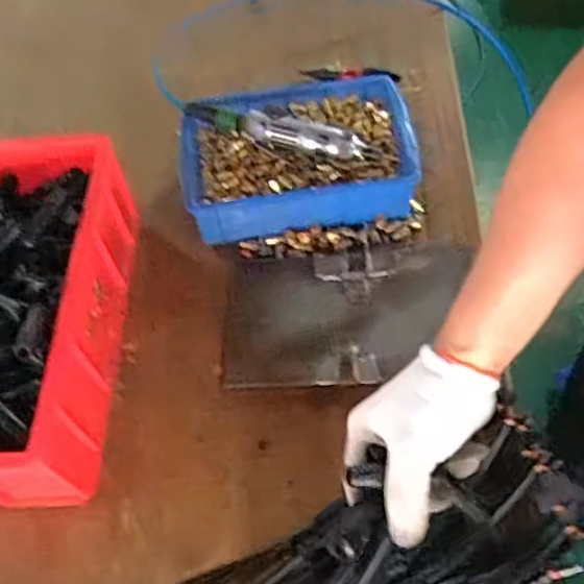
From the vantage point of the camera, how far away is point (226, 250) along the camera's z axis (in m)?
0.810

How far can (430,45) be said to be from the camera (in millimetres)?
1057

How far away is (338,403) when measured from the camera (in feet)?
2.209

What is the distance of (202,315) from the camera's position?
75.6 cm

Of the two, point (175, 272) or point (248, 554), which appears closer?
point (248, 554)

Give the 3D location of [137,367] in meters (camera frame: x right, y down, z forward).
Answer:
(-0.181, 0.088, 0.731)

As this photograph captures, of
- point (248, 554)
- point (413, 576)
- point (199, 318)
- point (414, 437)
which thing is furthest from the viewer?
point (199, 318)

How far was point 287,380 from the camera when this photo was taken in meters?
0.695

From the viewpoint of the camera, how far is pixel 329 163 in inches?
31.66

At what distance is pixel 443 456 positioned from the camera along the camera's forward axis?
0.440 m

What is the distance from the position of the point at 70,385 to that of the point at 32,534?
0.167 m

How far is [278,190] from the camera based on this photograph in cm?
82.3

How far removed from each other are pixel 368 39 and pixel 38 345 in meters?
0.755

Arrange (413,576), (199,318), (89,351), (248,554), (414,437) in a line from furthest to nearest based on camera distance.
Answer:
(199,318) > (89,351) > (248,554) > (413,576) > (414,437)

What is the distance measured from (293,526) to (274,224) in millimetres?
361

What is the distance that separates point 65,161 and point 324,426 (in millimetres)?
442

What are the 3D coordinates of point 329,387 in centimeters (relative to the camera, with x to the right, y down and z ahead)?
(4.1, 10.4, 68.4)

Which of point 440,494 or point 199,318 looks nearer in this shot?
point 440,494

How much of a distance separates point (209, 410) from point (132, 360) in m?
0.113

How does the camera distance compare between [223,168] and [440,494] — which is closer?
[440,494]

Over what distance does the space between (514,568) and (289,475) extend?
0.743 ft

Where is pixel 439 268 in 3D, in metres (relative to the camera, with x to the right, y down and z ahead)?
(0.177, -0.028, 0.750)

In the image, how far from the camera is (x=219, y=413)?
69.5cm
